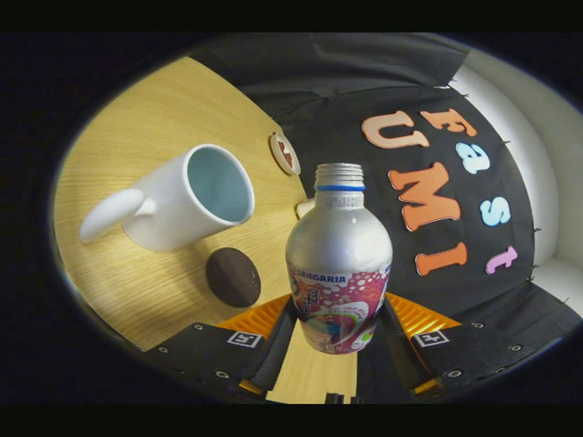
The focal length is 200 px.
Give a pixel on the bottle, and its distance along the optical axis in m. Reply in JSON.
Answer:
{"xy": [339, 261], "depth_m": 0.096}

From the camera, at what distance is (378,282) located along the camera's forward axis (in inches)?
3.98

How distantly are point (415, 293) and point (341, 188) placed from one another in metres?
0.908

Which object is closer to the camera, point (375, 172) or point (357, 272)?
point (357, 272)

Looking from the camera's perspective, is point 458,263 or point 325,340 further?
point 458,263

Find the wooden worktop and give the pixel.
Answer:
[133, 133]

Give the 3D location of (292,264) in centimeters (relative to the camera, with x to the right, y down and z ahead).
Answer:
(0.0, 3.1, 11.3)

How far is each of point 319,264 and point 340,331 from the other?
6.3 centimetres

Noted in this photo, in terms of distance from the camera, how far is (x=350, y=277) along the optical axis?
0.315ft

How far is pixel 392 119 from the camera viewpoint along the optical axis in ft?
2.482

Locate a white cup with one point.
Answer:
[182,197]

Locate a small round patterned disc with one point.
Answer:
(285, 153)

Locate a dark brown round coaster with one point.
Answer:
[233, 277]

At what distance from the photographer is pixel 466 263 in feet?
2.007

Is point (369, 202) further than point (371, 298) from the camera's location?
Yes

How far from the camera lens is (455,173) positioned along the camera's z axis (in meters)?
0.650

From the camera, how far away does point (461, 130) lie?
24.19 inches

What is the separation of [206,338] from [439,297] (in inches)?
39.84

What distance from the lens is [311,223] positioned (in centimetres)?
11.1

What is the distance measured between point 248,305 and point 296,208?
0.459 m

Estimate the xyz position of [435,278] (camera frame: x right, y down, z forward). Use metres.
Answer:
(0.635, 0.319, 0.670)

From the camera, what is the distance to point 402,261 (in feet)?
2.444
